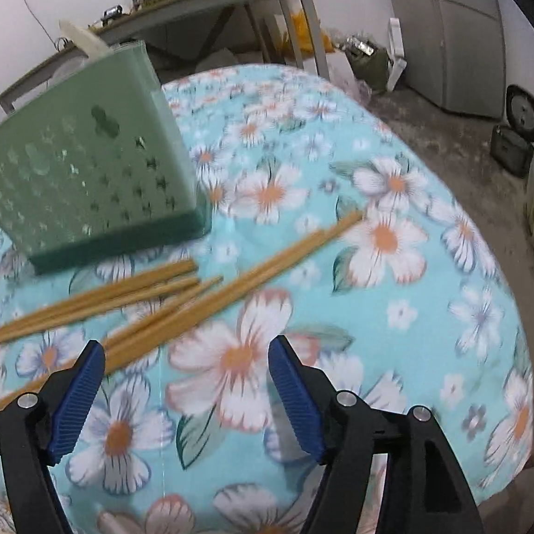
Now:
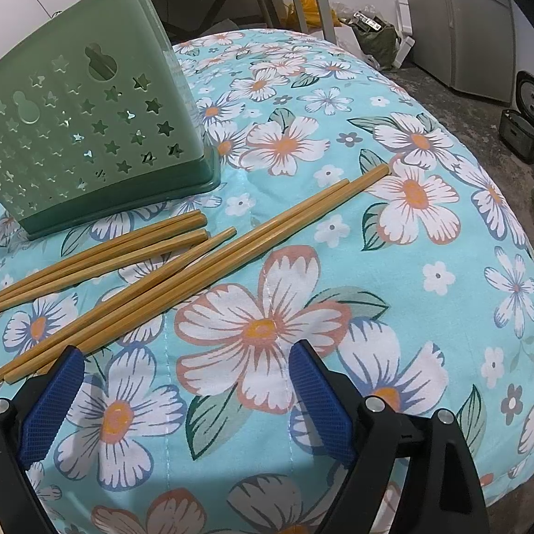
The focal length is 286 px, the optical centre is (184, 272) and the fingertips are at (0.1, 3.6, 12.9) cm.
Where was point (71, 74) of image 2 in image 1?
[78, 132]
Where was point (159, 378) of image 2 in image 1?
[152, 401]
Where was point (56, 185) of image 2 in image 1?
[63, 228]
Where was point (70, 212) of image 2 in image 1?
[75, 252]
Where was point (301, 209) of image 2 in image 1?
[280, 257]
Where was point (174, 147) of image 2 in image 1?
[170, 199]
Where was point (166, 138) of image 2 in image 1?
[162, 191]
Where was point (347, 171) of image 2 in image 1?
[324, 219]
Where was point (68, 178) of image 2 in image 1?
[75, 223]
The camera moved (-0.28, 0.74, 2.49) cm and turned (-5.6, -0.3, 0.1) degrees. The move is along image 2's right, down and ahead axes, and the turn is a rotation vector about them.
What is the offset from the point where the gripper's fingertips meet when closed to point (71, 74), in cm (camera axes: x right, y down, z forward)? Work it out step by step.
Same point in image 1: (78, 132)
Lens distortion: too large to triangulate
Depth ≈ 12.2 cm
Right of the camera ≈ -6.3 cm
Down from the camera ≈ -11.0 cm
From the fingertips = (right, down, depth) - fingertips = (-6.3, -11.0, 12.2) - (0.1, 3.6, 12.9) = (-6.4, -14.6, -0.7) cm
If I closed now, would that point be between the fingertips? no
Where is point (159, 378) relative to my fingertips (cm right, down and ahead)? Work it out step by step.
Same point in image 1: (152, 401)
Lens distortion: small
With the camera's turn undone = (152, 401) rotated by (5.6, 0.3, -0.1) degrees = (155, 369)
Parallax in y = 369 - 378 = -9 px, too small to triangulate
Depth ≈ 12.0 cm
Right of the camera ≈ -1.1 cm
Down from the camera ≈ 4.7 cm
From the fingertips = (right, down, depth) - fingertips = (-1.1, 4.7, 12.0) - (0.1, 3.6, 12.9) = (-1.2, 1.1, -0.9) cm
If I closed now, would that point be between the fingertips? yes
